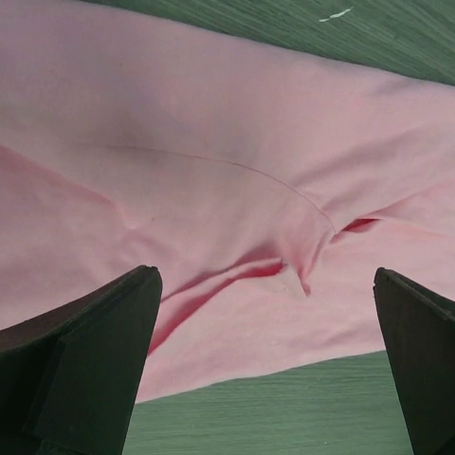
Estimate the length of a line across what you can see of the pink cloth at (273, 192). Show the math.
Physical size ≈ 21.7 cm
Edges: (273, 47), (273, 372)
Apparent size = 372 - 47 = 325 px
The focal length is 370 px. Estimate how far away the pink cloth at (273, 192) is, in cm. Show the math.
Distance = focal length · physical size / apparent size = 370 · 21.7 / 325 = 24.7 cm
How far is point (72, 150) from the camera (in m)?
0.183
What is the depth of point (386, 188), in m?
0.270
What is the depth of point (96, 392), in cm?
9.4
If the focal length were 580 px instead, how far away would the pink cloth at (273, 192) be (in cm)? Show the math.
Distance = focal length · physical size / apparent size = 580 · 21.7 / 325 = 38.7 cm
